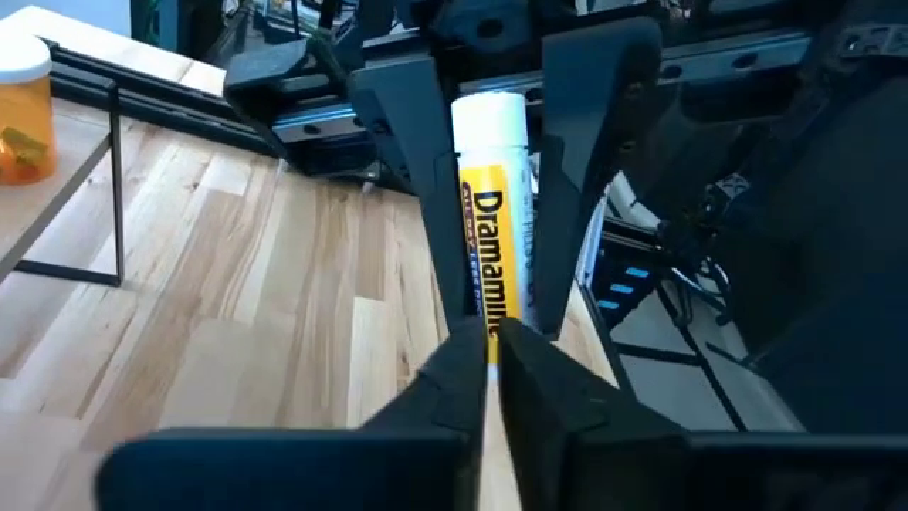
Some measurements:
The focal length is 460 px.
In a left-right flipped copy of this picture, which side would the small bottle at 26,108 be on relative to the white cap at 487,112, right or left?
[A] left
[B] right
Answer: [B]
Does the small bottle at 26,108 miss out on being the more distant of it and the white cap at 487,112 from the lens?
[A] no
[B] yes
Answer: [A]
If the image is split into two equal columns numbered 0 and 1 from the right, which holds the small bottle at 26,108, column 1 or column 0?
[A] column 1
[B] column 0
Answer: [A]
